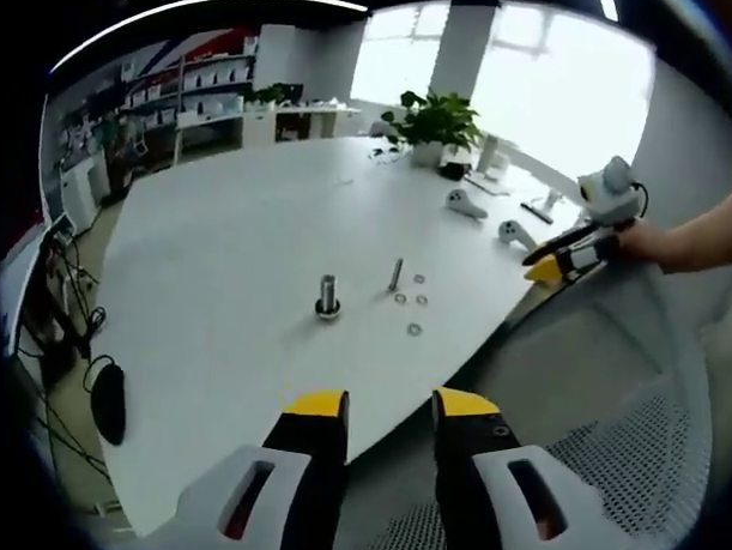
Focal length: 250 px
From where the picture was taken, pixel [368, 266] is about 17.1 inches away.
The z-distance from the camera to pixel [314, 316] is 13.4 inches.
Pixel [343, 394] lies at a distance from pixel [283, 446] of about 1.5 inches.
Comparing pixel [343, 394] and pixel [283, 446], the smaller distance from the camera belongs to pixel [283, 446].
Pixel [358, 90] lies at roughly 131.9 inches from the camera.
